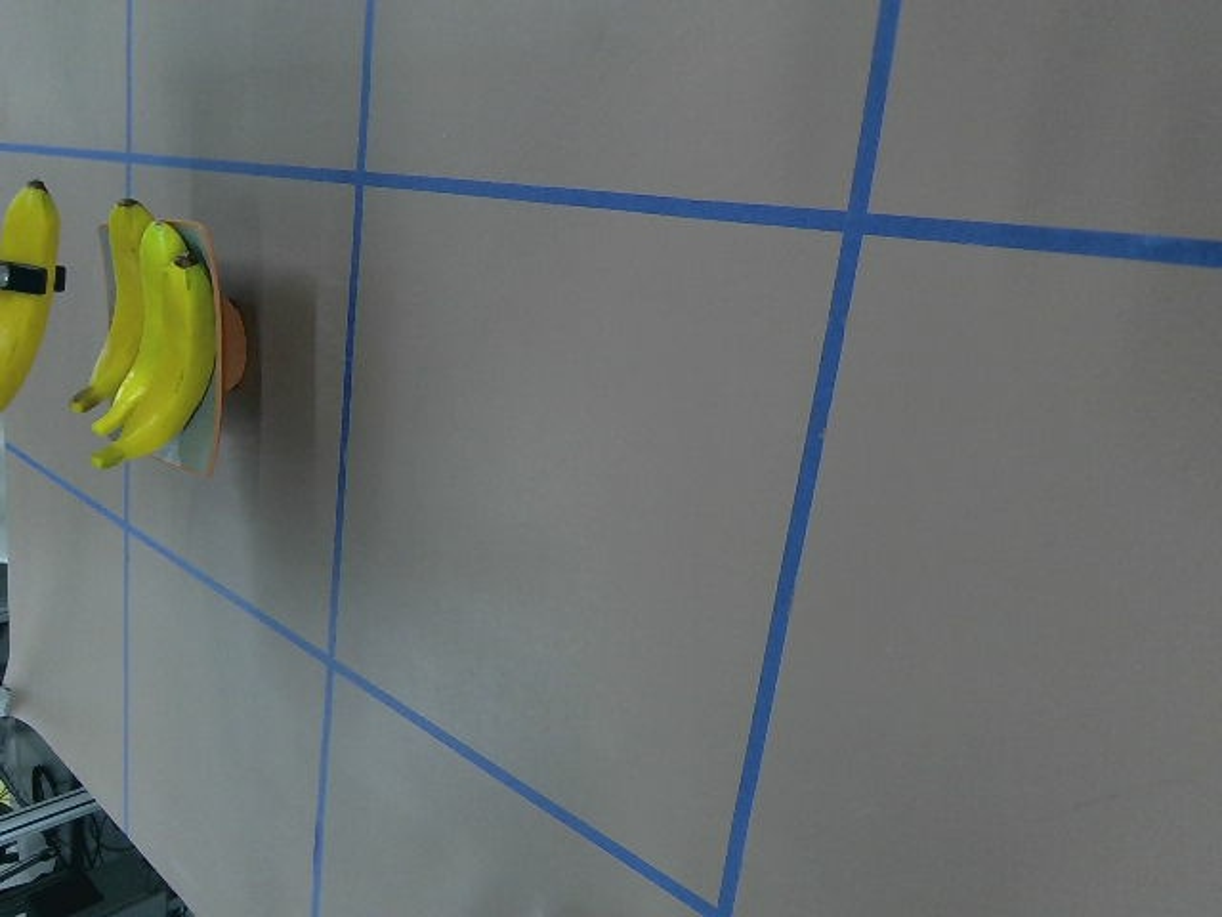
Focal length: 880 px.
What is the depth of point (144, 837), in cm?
106.0
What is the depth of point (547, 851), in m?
0.607
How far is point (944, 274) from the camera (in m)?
0.400
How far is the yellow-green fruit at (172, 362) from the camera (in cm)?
78.1
